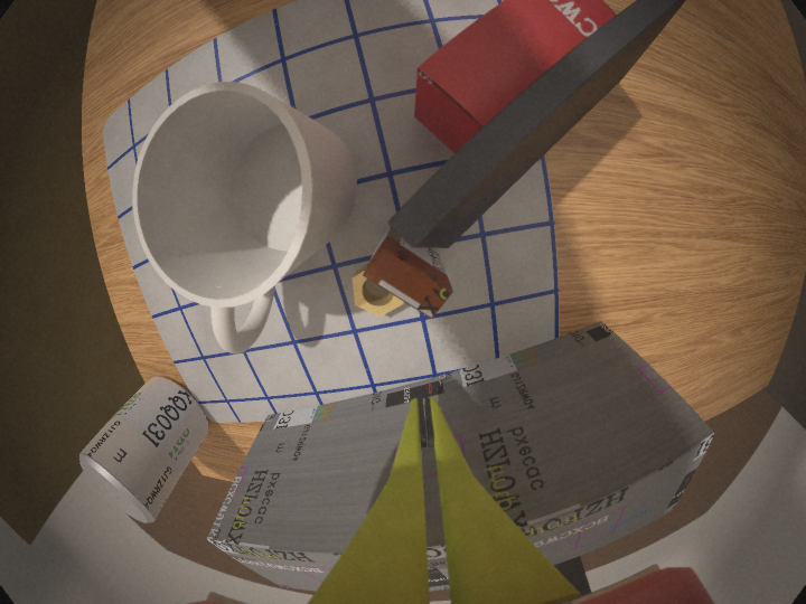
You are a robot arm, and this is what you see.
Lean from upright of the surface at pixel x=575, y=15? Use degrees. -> 90
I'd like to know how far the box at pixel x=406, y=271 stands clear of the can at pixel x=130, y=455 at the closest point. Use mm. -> 201
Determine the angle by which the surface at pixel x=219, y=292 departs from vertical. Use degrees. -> 0
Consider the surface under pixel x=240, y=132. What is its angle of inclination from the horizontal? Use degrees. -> 90
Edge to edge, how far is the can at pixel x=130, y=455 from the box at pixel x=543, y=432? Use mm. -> 65
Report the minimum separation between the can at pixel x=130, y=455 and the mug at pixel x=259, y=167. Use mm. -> 125
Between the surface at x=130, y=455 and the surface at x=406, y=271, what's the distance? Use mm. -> 218
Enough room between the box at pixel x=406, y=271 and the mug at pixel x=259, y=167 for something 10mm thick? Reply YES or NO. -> YES
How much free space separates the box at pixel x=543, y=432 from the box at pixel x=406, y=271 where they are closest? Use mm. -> 67
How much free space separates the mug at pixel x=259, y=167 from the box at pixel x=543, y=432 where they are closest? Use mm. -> 74
